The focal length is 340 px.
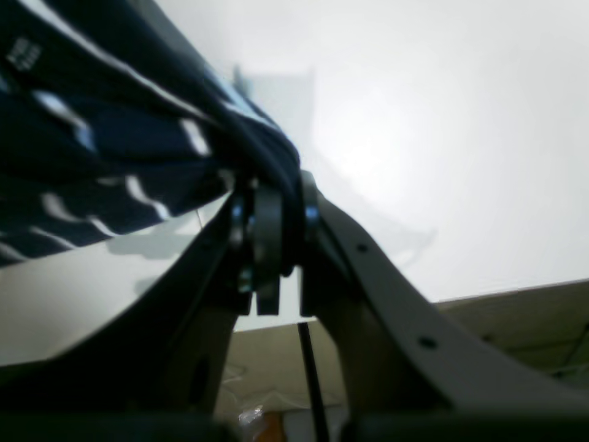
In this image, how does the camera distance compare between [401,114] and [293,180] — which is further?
[401,114]

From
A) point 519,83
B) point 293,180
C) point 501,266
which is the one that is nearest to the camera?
point 293,180

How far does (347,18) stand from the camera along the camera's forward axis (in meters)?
0.143

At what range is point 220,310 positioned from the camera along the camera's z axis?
0.082 metres

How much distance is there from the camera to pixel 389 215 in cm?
19.7

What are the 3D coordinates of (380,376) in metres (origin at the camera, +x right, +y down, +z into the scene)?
(0.016, 0.030, 0.065)

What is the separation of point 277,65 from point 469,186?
12.6cm

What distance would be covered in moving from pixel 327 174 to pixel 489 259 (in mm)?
131

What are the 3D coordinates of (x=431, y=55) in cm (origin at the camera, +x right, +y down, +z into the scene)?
(6.2, -7.5, 15.5)

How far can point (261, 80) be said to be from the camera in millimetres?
151

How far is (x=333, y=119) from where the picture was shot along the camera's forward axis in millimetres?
164

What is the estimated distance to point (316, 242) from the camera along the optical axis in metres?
0.087

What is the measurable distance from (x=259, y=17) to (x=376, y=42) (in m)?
0.052

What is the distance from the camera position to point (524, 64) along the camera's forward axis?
0.531ft

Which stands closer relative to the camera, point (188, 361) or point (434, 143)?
point (188, 361)

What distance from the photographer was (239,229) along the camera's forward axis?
0.092 meters

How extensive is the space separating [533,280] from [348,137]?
180mm
